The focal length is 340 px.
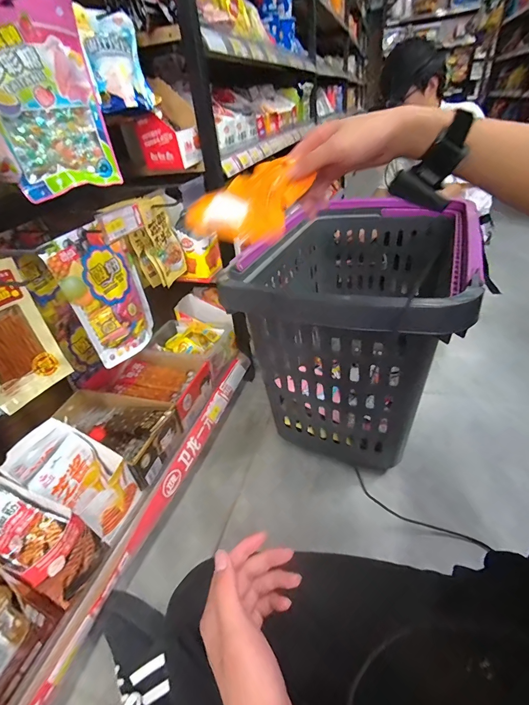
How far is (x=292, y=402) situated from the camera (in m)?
0.742

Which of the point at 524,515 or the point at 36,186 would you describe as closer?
the point at 36,186

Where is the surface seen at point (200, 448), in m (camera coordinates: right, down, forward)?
(-0.145, 0.216, 0.777)

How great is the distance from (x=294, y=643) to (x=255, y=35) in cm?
135.5

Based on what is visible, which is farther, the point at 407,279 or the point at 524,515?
the point at 407,279

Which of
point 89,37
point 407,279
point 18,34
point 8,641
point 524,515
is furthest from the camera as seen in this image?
point 407,279

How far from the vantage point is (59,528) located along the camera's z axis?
526mm

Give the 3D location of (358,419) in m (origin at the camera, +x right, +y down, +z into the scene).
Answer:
(0.187, 0.134, 0.685)

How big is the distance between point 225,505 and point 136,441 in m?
0.276

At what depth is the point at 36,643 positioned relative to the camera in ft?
1.522

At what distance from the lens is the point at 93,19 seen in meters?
0.607

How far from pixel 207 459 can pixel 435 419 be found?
1.934 feet

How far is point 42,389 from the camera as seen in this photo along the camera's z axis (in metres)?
0.581

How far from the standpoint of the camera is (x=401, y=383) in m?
0.602

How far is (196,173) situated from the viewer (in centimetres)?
76.5

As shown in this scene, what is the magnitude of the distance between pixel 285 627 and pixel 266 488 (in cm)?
30.3

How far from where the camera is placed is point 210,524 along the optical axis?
0.781 m

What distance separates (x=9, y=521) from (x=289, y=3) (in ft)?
5.614

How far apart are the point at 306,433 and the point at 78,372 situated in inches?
21.32

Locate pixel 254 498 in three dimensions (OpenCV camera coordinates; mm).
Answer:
(-22, 315, 745)

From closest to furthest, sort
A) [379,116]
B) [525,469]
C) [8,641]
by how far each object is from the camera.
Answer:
[379,116] → [8,641] → [525,469]

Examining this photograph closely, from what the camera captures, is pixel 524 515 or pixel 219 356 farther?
pixel 219 356

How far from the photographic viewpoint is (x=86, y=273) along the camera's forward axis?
0.614 meters
